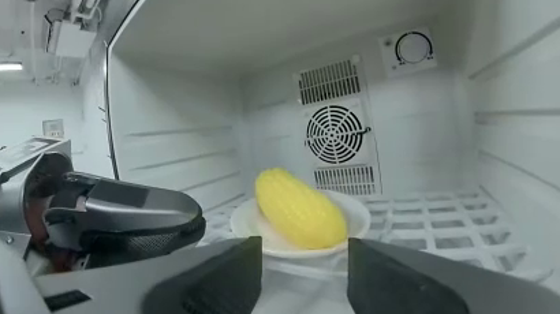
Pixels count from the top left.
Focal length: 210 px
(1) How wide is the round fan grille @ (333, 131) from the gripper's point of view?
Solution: The span of the round fan grille @ (333, 131) from edge to edge is 0.080 m.
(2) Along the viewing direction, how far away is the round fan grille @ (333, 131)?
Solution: From where the picture was taken, the round fan grille @ (333, 131) is about 0.286 m away.
